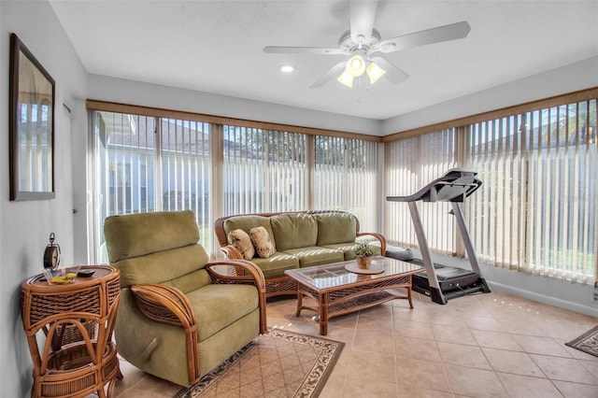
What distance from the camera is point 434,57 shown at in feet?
9.58

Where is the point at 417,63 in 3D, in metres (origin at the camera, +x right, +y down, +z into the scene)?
(1.24, -1.43, 3.04)

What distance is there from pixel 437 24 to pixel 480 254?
3076 millimetres

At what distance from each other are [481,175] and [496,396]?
117 inches

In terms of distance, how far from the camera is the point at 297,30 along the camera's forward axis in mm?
2375

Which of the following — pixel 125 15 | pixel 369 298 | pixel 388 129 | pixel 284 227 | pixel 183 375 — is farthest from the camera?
pixel 388 129

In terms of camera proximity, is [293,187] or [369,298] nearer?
[369,298]

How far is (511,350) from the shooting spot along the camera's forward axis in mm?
2330

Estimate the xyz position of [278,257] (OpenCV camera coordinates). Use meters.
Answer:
(-0.24, 0.71, 3.52)

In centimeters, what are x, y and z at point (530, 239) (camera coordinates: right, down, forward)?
(278, 49, 348)

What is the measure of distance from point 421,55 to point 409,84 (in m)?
0.84

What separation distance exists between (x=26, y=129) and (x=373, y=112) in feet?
15.1

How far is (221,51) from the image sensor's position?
2.78m

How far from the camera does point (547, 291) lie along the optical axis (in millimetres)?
3344

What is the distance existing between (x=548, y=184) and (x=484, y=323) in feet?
5.92

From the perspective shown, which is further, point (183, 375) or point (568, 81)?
point (568, 81)

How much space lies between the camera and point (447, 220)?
4477mm

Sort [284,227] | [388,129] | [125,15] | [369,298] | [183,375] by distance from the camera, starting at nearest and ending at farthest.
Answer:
[183,375]
[125,15]
[369,298]
[284,227]
[388,129]

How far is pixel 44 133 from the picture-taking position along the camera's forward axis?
1.93 meters

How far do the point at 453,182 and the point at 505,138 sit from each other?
1.20 m

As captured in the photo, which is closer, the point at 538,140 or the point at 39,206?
the point at 39,206

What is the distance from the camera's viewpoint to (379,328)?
2.71 metres

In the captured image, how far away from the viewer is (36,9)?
1856 millimetres
